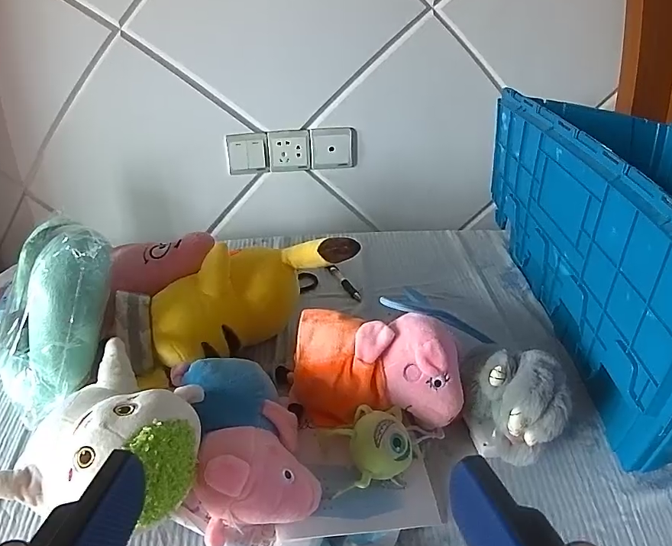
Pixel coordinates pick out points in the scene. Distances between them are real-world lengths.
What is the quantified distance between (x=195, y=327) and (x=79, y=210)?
2.048ft

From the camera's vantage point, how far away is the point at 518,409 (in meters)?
0.420

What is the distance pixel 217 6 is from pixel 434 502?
2.847 feet

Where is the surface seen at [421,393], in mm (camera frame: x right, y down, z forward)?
(88, 120, 460)

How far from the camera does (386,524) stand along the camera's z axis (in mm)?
401

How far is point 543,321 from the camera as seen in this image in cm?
69.0

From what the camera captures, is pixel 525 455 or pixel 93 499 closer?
pixel 93 499

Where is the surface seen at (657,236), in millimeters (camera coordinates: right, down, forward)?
(293, -43, 354)

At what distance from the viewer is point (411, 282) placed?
2.532ft

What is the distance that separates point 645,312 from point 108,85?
3.107ft

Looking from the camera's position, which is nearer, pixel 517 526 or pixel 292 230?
pixel 517 526

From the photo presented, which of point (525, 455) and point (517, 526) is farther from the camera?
point (525, 455)

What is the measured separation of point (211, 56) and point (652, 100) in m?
0.924

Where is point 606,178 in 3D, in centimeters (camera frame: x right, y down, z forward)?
(29.0, -10.9, 43.6)

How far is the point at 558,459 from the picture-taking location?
0.475 metres

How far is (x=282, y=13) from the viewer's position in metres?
0.785

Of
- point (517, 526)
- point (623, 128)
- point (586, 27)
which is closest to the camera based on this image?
point (517, 526)

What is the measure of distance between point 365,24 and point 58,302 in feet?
2.382

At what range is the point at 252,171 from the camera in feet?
3.106

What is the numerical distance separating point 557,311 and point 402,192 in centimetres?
50.8

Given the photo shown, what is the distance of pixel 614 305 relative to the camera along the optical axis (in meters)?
0.429

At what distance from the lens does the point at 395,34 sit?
0.829 m

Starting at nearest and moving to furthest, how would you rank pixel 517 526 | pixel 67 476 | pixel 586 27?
pixel 517 526 → pixel 67 476 → pixel 586 27
